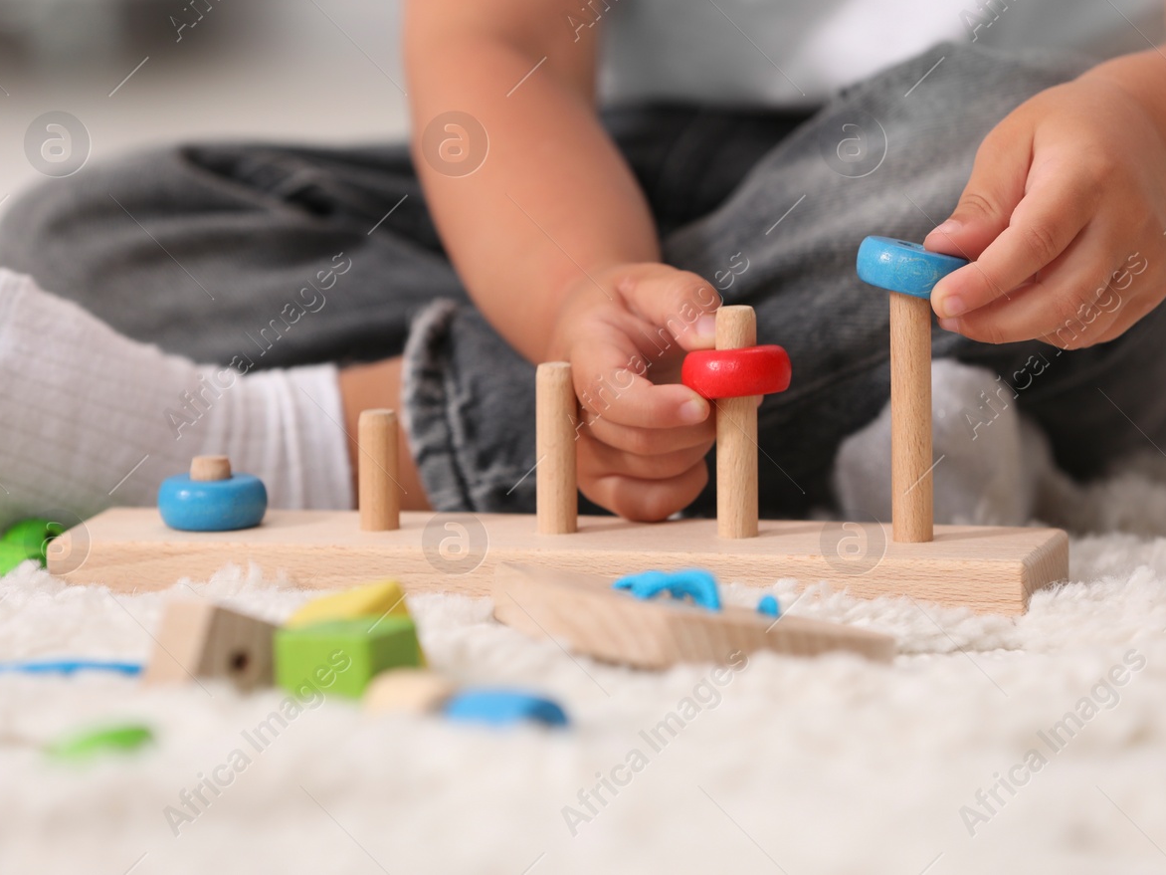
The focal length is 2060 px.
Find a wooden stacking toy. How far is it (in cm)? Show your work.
Position in the image: (623, 541)
Endpoints: (50, 564), (1061, 533)
Apparent size = sqrt((1061 - 50)^2 + (564 - 533)^2) = 1011 px
True size: about 27.3 cm
Depth = focal length * true size / apparent size = 2060 * 27.3 / 1011 = 55.6 cm
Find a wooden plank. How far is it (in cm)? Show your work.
Position in the image: (588, 548)
Endpoints: (55, 548), (1066, 564)
Apparent size = sqrt((1066 - 55)^2 + (564 - 548)^2) = 1011 px
True size: about 27.4 cm
Depth = focal length * true size / apparent size = 2060 * 27.4 / 1011 = 55.8 cm
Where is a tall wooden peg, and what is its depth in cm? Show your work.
Position in the image: (909, 370)
Endpoints: (903, 243), (916, 543)
Apparent size = sqrt((916 - 903)^2 + (543 - 243)^2) = 300 px
True size: about 7.7 cm
Depth = focal length * true size / apparent size = 2060 * 7.7 / 300 = 52.9 cm
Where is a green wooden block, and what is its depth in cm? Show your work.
Position in the image: (343, 654)
Endpoints: (273, 667), (416, 640)
Apparent size = sqrt((416 - 273)^2 + (667 - 640)^2) = 146 px
True size: about 3.1 cm
Depth = focal length * true size / apparent size = 2060 * 3.1 / 146 = 43.7 cm
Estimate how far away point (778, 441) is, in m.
0.638
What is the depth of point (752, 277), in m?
0.633
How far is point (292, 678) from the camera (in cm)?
44.5
